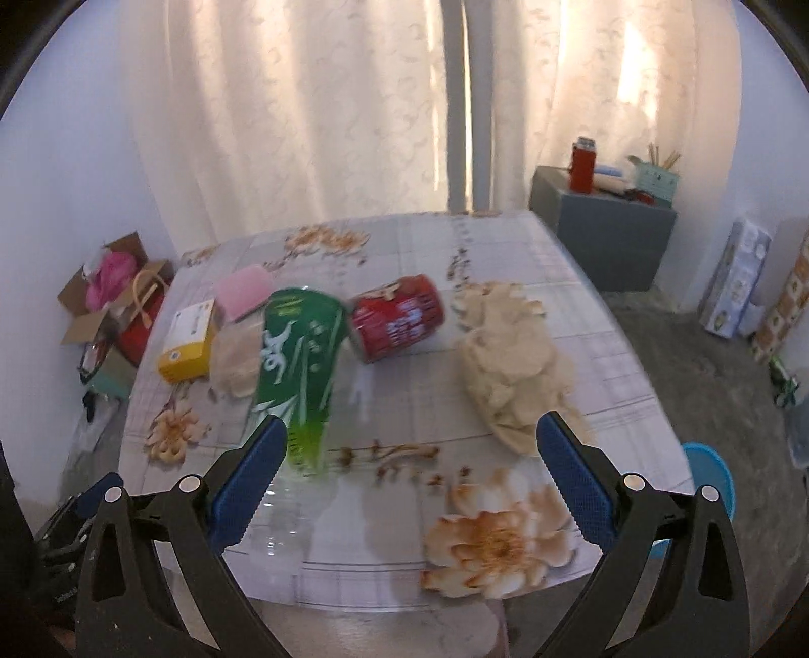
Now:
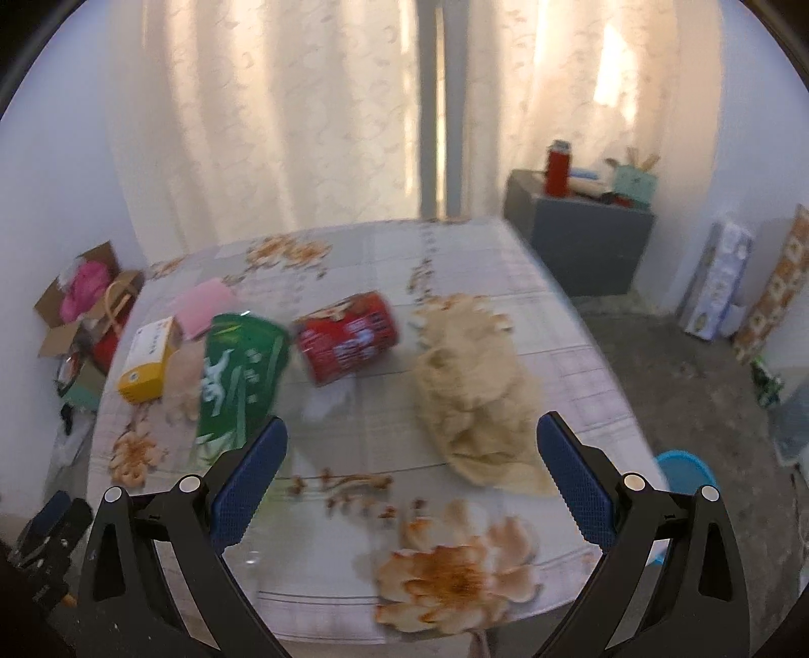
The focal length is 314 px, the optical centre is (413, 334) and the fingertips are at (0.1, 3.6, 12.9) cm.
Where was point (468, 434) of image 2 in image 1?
[510, 406]
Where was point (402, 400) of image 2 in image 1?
[448, 375]
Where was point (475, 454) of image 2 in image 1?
[516, 425]
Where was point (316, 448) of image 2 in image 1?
[367, 420]
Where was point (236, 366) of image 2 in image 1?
[300, 337]
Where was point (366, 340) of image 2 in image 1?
[416, 319]
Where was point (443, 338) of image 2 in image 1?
[483, 320]
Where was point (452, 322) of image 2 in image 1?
[491, 306]
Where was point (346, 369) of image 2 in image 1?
[396, 345]
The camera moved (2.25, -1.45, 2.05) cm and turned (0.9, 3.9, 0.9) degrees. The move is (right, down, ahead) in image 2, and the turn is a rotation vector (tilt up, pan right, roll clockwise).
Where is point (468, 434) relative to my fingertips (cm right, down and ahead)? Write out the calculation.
In image 1: (510, 406)
Lens distortion: small
Corrected for the turn = (510, 406) rotated by (-0.9, -3.9, -0.9) degrees = (488, 408)
Shift in y = 408 - 434 = -26 px
Pixels from centre = 408 - 334 = 74 px
Depth = (focal length * move down - pixels from centre * move ahead) / shift = (314 * (-1.45) - 74 * 2.05) / (-26) = (-455.3 - 151.7) / (-26) = -607 / (-26) = 23.3 cm
Right of the camera ≈ 4.3 cm
Down from the camera ≈ 7.8 cm
Offset = (right, down, depth) - fingertips = (4.3, 7.8, 23.3) - (0.1, 3.6, 12.9) = (4.2, 4.2, 10.4) cm
Would closing now pinch that exact spot? no
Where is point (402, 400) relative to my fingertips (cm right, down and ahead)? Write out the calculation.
In image 1: (448, 375)
Lens distortion: small
Corrected for the turn = (448, 375) rotated by (-0.9, -3.9, -0.9) degrees = (427, 379)
Shift in x = 427 - 402 = 25 px
Pixels from centre = 427 - 413 = 14 px
Depth = (focal length * move right - pixels from centre * move ahead) / shift = (314 * 2.25 - 14 * 2.05) / 25 = (706.5 - 28.7) / 25 = 677.8 / 25 = 27.1 cm
Right of the camera = (x - centre x) * depth / focal length = (402 - 413) * 27.1 / 314 = -0.9 cm
Down from the camera = (y - centre y) * depth / focal length = (400 - 334) * 27.1 / 314 = 5.7 cm
Offset = (right, down, depth) - fingertips = (-0.9, 5.7, 27.1) - (0.1, 3.6, 12.9) = (-1.0, 2.1, 14.2) cm
Would closing now pinch that exact spot? no
